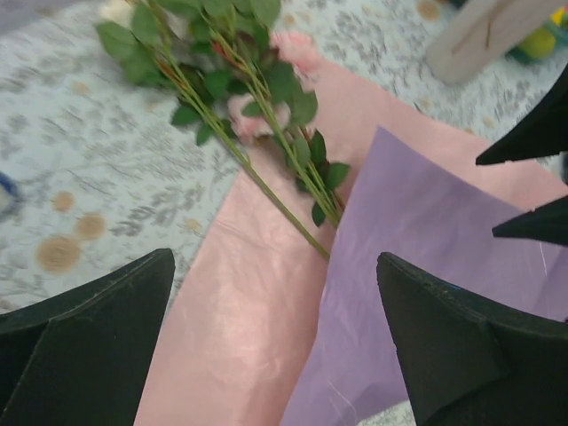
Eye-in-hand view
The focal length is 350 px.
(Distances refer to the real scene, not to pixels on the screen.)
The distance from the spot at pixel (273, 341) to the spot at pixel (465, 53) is 43.7 centimeters.
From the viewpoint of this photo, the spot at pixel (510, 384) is 6.4 centimeters away.
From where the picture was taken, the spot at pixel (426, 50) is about 51.7 centimeters away.
